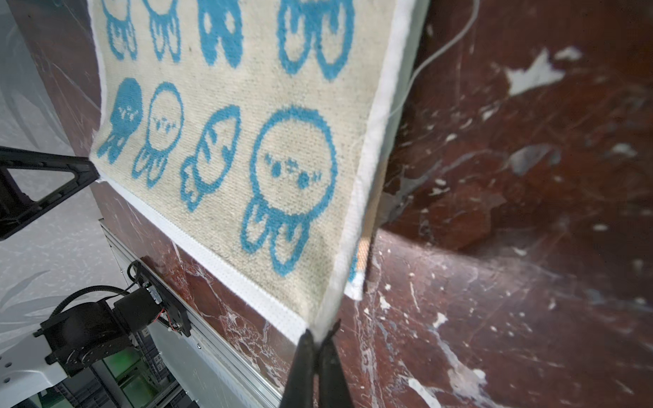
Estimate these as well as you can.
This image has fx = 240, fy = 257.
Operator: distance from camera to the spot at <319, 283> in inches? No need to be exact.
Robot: 4
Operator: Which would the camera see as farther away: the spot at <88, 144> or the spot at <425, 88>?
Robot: spot at <88, 144>
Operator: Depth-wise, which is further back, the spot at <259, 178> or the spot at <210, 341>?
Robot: spot at <210, 341>
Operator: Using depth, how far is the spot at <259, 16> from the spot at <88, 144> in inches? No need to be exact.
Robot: 18
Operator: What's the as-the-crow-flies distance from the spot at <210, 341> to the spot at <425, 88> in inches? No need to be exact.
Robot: 17
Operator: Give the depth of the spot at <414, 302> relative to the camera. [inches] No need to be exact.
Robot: 5
